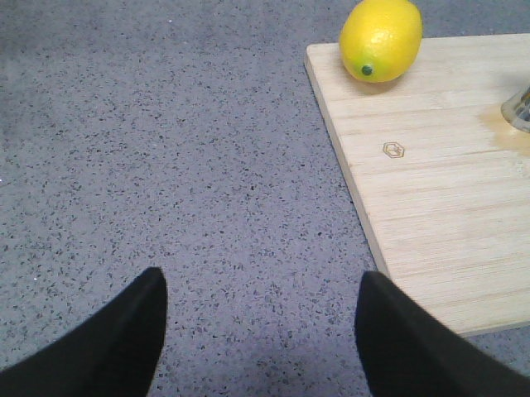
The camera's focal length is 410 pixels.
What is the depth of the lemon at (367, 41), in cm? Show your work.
Real span ≈ 6.4 cm
Endpoints: (339, 41), (420, 41)
Span in the image = 420 − 339 = 81 px
Distance = focal length × real span / span in the image = 410 × 6.4 / 81 = 32.4 cm
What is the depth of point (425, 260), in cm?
26.9
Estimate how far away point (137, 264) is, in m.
0.273
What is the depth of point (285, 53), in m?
0.413
